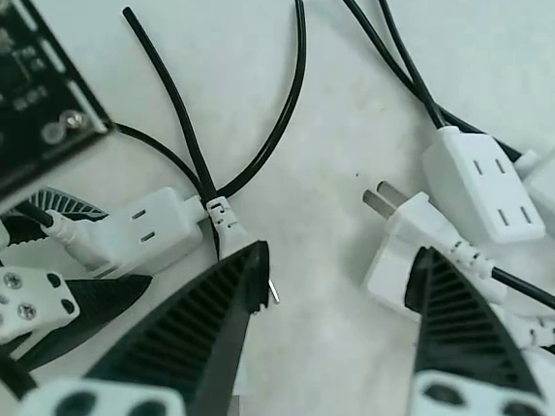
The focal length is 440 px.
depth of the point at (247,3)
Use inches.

The point at (247,3) sits about 9.1 in away.

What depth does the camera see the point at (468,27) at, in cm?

20.4 cm.

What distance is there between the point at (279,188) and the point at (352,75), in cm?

It comes to 6.5 cm.

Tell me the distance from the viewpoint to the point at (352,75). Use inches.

Maybe 8.3 in.

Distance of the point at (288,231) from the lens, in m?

It's roughly 0.198 m from the lens.

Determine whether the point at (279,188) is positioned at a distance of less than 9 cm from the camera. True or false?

False.

